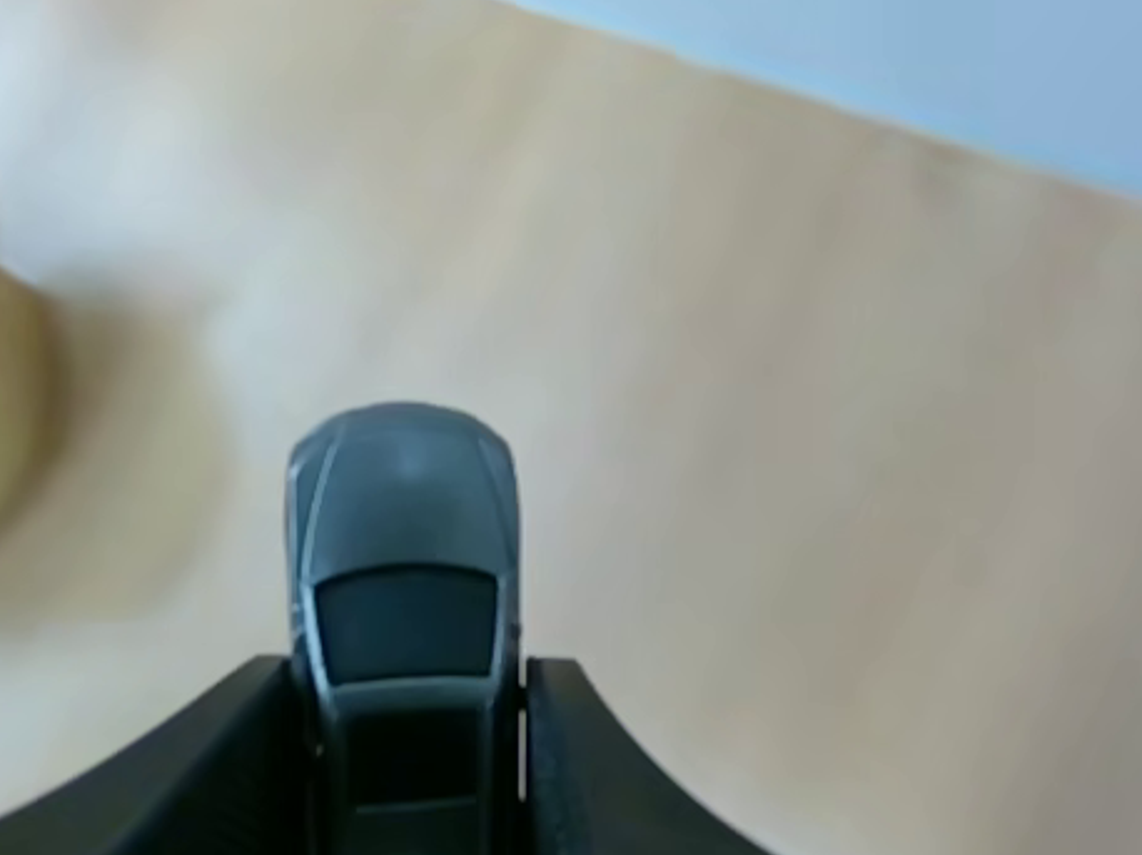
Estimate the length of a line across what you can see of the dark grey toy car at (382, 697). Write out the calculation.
Actual size ≈ 2.3 cm
Edge pixels: (305, 700), (520, 692)
Size in the image = √((520 − 305)² + (700 − 692)²) = 215 px
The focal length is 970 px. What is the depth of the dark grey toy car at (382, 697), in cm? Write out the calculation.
Distance from the camera = focal length × actual size / size in the image = 970 × 2.3 / 215 = 10.4 cm
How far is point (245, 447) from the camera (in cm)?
34.4
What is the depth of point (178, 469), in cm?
35.2
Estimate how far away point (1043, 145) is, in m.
0.27
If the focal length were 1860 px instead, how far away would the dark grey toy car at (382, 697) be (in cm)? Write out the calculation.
Distance from the camera = focal length × actual size / size in the image = 1860 × 2.3 / 215 = 19.9 cm
